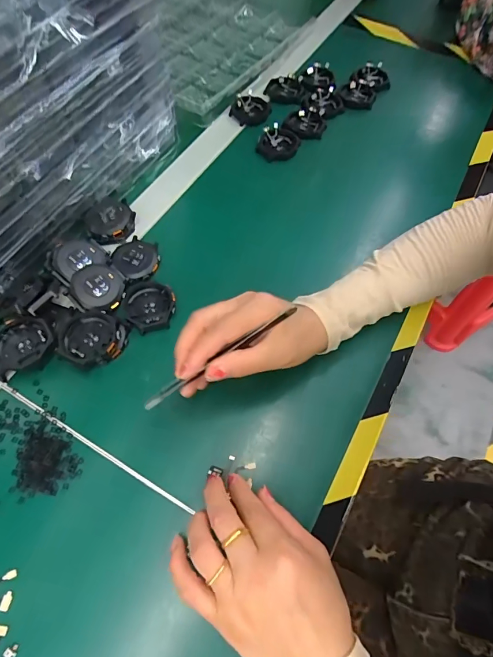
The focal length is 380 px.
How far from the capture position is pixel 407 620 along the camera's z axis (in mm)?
352

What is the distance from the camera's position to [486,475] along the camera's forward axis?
1.445 ft

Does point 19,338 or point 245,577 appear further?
point 19,338

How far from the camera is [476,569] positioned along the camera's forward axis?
348mm

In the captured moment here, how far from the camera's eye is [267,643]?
0.723ft

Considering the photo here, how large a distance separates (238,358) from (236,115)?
15.68 inches

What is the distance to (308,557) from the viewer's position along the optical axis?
23.4 centimetres

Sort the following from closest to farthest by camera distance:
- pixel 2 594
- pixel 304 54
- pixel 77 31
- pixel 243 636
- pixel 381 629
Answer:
pixel 243 636, pixel 2 594, pixel 77 31, pixel 381 629, pixel 304 54

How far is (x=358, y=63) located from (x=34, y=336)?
80.6 cm

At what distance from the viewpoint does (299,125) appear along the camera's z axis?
0.518m

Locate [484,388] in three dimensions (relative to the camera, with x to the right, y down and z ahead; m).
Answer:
(0.749, 0.190, 1.189)

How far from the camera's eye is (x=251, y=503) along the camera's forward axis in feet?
0.865

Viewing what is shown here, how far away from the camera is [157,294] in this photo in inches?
14.73

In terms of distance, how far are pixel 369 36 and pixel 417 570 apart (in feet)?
2.721

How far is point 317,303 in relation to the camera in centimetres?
31.9

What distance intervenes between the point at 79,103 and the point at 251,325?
0.931 ft

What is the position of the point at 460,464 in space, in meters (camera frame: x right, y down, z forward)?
(0.264, 0.168, 0.466)

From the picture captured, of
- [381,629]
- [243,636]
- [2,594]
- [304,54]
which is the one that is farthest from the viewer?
[304,54]

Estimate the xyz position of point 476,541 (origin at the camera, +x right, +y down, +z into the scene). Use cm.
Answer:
(21.7, 20.1, 35.7)

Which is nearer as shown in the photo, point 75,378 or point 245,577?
point 245,577

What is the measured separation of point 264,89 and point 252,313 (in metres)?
0.433

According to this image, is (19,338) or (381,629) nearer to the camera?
(19,338)

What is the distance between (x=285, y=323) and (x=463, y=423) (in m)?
1.108
